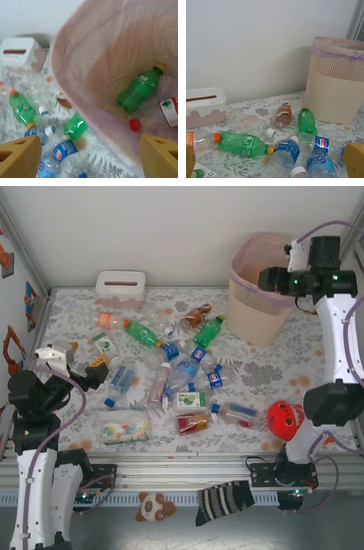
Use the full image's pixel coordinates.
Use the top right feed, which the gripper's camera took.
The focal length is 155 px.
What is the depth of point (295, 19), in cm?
70.0
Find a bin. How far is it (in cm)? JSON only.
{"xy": [346, 78], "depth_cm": 52.5}
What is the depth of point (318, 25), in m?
0.779
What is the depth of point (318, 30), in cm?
79.2
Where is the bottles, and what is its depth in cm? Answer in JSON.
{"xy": [245, 143], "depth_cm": 42.7}
